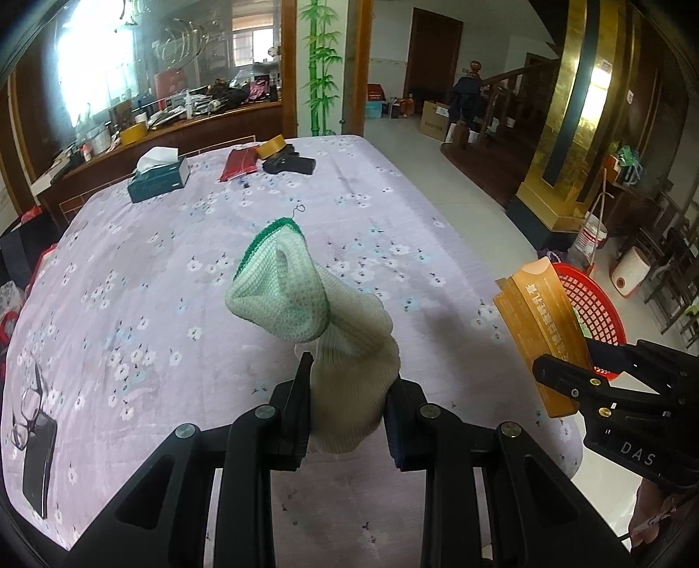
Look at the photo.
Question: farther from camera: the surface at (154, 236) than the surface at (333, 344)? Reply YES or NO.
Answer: YES

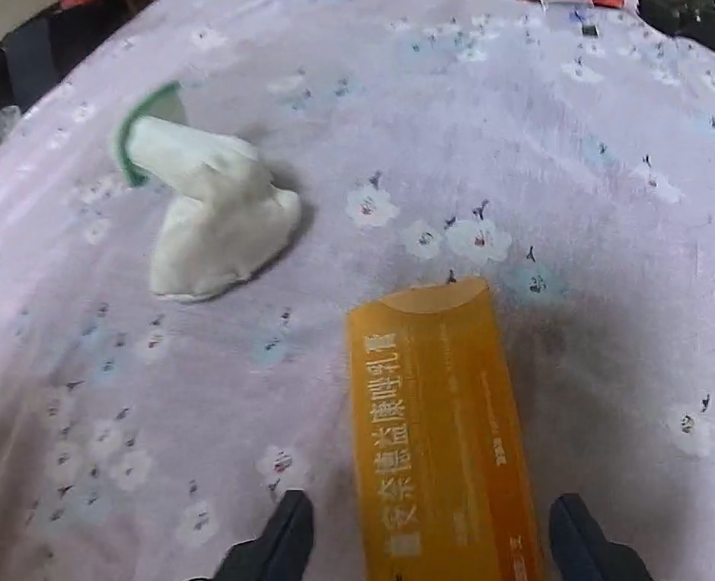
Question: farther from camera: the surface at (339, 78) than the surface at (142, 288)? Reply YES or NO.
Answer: YES

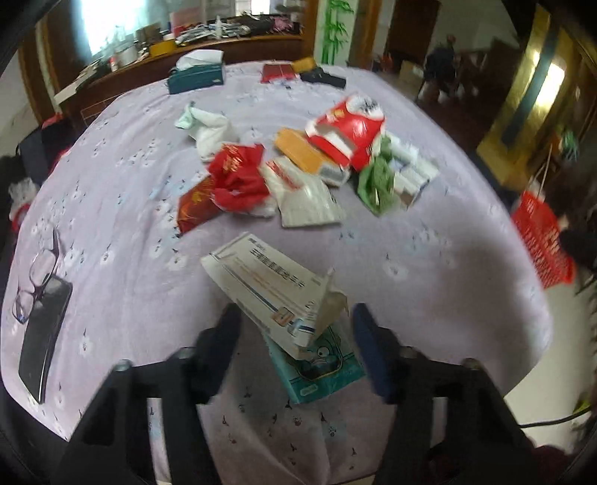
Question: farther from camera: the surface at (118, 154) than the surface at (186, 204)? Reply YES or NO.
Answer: YES

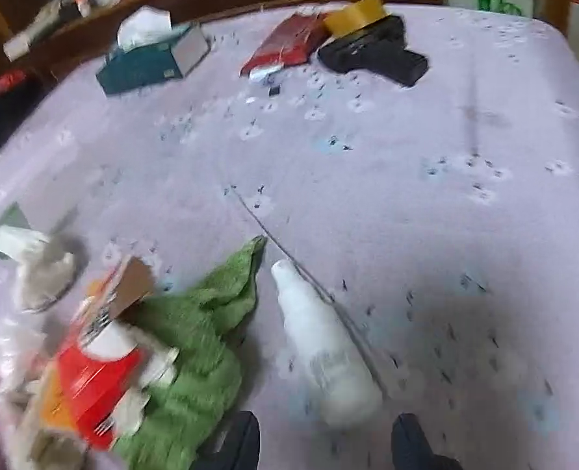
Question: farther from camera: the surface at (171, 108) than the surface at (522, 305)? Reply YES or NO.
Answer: YES

